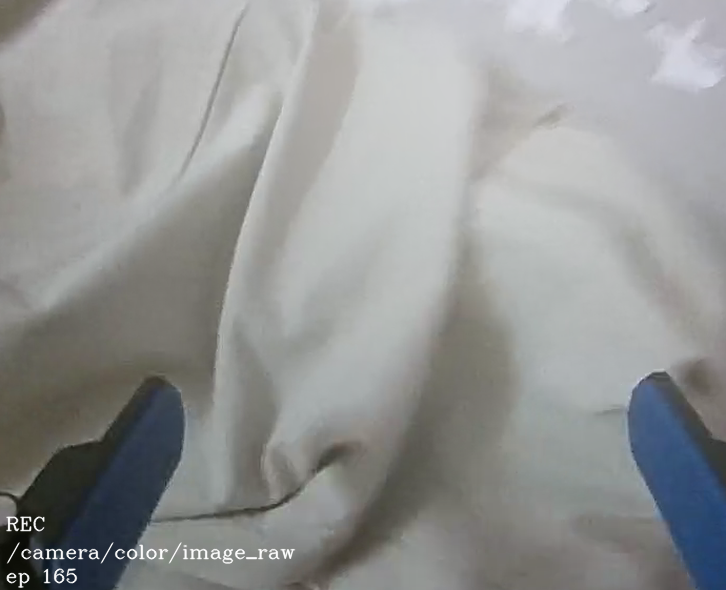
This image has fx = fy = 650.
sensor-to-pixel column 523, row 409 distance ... 15 centimetres.
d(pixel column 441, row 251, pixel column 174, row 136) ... 10 centimetres.
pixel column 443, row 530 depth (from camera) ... 15 centimetres.
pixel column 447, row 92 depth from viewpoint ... 19 centimetres.
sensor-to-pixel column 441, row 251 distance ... 16 centimetres.
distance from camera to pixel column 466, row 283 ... 16 centimetres.
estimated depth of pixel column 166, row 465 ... 10 centimetres.
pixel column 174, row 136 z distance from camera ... 20 centimetres.
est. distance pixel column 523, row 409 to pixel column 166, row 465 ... 9 centimetres.
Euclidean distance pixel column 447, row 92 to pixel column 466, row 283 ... 7 centimetres.
